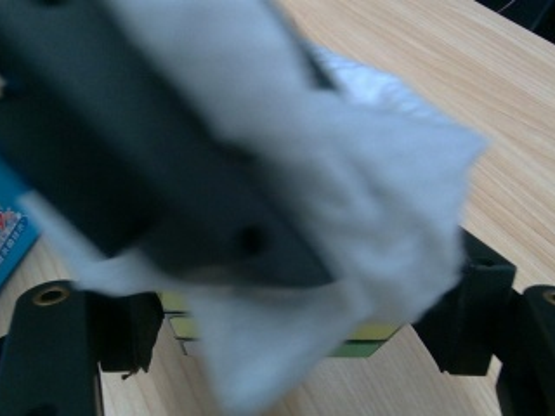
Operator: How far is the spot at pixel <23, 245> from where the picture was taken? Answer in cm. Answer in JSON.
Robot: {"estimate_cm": 15.4}
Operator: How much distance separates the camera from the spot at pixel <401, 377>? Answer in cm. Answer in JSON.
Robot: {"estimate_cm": 15.4}
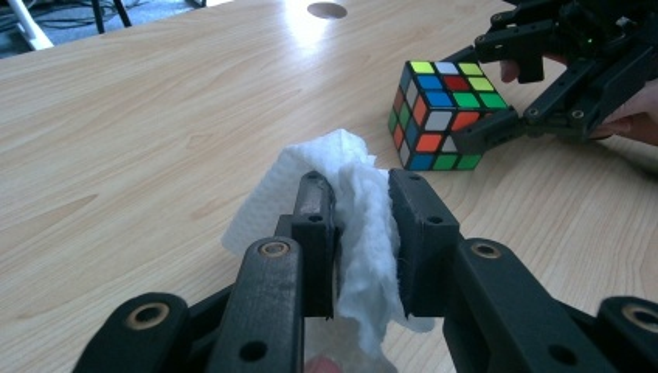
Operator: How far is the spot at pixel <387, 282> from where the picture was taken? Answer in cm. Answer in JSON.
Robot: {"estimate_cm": 7.4}
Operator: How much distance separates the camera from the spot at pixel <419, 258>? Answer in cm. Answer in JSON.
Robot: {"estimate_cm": 7.7}
